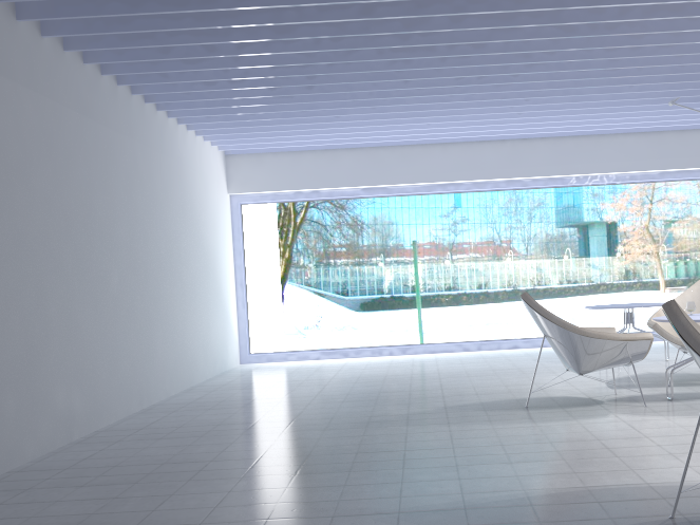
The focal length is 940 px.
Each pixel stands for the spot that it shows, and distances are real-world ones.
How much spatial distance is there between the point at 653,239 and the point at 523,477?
364 inches

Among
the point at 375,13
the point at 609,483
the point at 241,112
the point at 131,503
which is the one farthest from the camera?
the point at 241,112

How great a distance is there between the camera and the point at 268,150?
11042 mm

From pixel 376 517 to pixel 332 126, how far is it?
258 inches

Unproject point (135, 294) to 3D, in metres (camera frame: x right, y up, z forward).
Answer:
(-1.64, -0.25, 7.33)

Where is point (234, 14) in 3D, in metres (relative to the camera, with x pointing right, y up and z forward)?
(-0.68, 1.48, 5.76)

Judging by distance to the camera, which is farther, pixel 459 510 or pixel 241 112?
pixel 241 112

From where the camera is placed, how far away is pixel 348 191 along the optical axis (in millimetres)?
11125

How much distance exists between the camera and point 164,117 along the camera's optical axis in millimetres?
8517

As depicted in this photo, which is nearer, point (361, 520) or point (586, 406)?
point (361, 520)

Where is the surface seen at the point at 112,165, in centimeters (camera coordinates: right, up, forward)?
(-172, 70, 700)

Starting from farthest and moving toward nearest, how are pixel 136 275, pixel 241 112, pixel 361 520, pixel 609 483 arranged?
pixel 241 112, pixel 136 275, pixel 609 483, pixel 361 520

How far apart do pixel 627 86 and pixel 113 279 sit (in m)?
4.75

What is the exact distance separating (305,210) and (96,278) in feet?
21.2

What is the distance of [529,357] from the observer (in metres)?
9.71

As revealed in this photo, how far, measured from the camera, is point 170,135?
342 inches

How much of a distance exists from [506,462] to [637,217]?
350 inches

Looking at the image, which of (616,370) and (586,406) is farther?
(616,370)

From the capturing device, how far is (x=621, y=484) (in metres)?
3.69

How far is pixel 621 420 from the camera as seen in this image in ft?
17.2

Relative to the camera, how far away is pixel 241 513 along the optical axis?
144 inches

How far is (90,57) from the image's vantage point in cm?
654

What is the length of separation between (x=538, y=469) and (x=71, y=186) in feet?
11.8
